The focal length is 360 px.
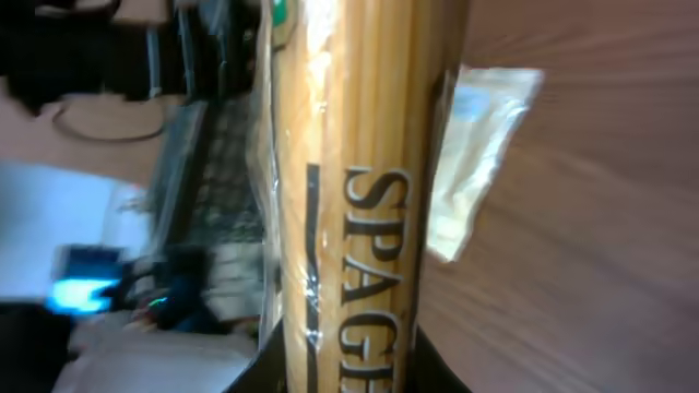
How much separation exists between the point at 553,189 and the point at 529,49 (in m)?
0.171

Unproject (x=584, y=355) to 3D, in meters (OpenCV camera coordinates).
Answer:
(0.200, 0.135, 0.294)

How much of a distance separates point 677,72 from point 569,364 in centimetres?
25.6

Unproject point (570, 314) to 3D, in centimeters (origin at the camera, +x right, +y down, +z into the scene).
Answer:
(19.8, 10.6, 31.0)

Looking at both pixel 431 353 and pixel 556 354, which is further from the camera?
pixel 556 354

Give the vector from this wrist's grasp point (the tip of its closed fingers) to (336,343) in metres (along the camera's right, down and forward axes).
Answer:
(-0.001, -0.010, -0.036)

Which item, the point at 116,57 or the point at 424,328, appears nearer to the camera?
the point at 116,57

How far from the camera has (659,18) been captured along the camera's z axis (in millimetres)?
301

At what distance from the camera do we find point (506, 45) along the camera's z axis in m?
0.431

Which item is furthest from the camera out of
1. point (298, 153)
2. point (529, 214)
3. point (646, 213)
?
point (529, 214)

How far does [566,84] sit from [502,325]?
25.4 centimetres

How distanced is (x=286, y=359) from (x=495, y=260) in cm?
36.6

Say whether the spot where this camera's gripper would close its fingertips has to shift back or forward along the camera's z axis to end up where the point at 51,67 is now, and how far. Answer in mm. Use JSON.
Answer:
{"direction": "forward", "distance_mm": 142}

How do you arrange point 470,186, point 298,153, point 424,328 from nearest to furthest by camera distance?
point 298,153
point 470,186
point 424,328

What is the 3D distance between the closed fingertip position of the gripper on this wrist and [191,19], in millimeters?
262

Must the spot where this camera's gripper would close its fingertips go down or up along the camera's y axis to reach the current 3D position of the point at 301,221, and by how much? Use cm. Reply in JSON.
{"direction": "up", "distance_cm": 3.1}

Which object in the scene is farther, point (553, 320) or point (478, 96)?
point (478, 96)

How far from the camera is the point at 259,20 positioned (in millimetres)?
260

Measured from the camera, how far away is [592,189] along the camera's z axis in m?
0.317

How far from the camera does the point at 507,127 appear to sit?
0.403 m

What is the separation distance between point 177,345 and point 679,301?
43.8 cm

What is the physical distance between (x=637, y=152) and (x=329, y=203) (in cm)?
34.5

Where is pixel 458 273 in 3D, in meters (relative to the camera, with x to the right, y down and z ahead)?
(0.133, 0.094, 0.421)

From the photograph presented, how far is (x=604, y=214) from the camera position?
0.304 metres

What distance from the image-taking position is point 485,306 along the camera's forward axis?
381 millimetres

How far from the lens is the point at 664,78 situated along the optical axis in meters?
0.289

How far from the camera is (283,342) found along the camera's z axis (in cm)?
6.8
